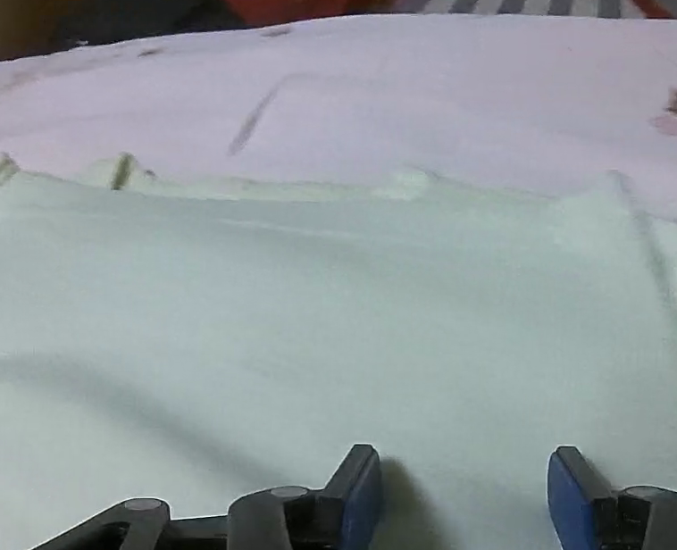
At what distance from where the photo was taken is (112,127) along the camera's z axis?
1.252 feet

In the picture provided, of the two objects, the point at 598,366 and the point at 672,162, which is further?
the point at 672,162

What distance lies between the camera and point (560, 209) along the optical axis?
0.239m

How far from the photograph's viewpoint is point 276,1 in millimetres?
1186

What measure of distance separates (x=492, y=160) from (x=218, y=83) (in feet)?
0.645

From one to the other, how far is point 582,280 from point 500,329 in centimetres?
3.6

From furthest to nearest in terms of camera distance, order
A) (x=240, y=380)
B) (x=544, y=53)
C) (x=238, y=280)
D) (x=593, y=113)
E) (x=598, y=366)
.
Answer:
(x=544, y=53)
(x=593, y=113)
(x=238, y=280)
(x=240, y=380)
(x=598, y=366)

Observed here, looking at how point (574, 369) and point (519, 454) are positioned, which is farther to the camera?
point (574, 369)

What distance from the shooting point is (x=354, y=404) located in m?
0.185

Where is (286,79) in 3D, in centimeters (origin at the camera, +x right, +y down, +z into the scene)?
(-3.3, -11.4, 37.8)

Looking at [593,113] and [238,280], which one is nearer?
[238,280]

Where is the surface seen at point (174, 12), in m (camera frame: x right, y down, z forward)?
(-0.320, -0.484, 1.147)

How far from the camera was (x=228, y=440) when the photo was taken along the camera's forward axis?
170mm

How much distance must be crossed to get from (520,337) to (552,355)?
1.3 cm

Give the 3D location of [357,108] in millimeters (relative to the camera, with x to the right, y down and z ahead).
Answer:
(8, -85, 334)

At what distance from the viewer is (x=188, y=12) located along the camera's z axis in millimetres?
1143

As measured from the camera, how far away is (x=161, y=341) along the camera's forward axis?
22.5cm

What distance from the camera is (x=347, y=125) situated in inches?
12.71

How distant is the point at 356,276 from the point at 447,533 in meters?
0.114

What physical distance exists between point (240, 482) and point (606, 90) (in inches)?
10.59

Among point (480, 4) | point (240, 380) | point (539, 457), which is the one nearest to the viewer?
point (539, 457)

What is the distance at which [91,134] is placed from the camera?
38.1 cm

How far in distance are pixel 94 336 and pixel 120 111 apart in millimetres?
214
